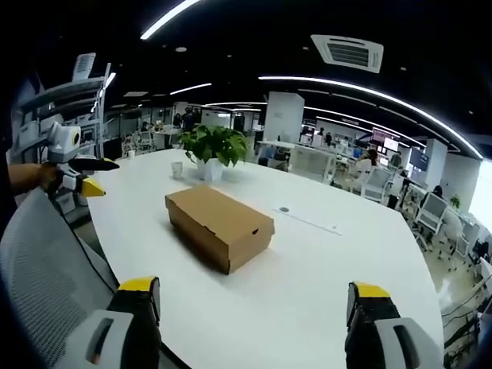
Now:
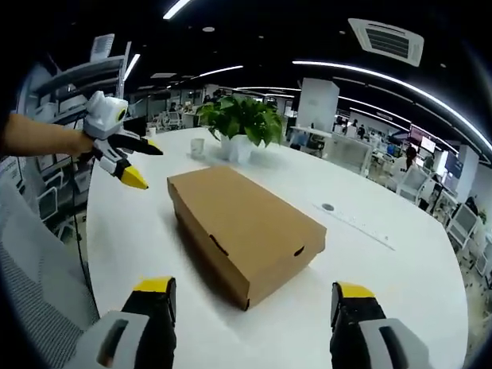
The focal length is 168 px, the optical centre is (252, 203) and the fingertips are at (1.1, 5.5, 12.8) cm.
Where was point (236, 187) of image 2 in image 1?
[214, 199]
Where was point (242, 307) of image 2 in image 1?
[225, 272]
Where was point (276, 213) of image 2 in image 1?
[241, 212]
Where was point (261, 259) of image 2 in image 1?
[233, 234]
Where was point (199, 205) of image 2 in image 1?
[193, 211]
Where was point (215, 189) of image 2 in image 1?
[201, 201]
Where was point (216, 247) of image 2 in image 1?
[207, 231]
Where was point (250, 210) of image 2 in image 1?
[225, 211]
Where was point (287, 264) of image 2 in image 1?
[250, 240]
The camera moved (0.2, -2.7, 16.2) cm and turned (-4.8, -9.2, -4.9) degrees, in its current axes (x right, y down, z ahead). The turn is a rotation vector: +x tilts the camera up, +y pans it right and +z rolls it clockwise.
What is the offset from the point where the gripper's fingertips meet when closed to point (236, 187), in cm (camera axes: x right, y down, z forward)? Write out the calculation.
In image 1: (214, 199)
Lens distortion: small
Without the rotation = (214, 199) rotated by (4.8, 9.2, 4.9) degrees = (242, 183)
Shift in x = 242 - 236 = 6 px, too small to triangulate
Estimated depth ≈ 31.8 cm
Right of the camera = (x - centre x) * depth / focal length = (236 - 252) * 31.8 / 168 = -3.0 cm
Down from the camera = (y - centre y) * depth / focal length = (187 - 203) * 31.8 / 168 = -3.0 cm
From the fingertips = (right, down, depth) - fingertips = (-3.0, -3.0, 31.8) - (1.1, 5.5, 12.8) = (-4.1, -8.5, 19.0) cm
Is that point where the fingertips would close? no
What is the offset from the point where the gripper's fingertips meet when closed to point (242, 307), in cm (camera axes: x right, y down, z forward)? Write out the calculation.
In image 1: (225, 272)
Lens distortion: too large to triangulate
Estimated depth ≈ 20.4 cm
Right of the camera ≈ -1.5 cm
Down from the camera ≈ 14.7 cm
From the fingertips = (right, down, depth) - fingertips = (-1.5, 14.7, 20.4) - (1.1, 5.5, 12.8) = (-2.6, 9.2, 7.6) cm
Is that point where the fingertips would close? no
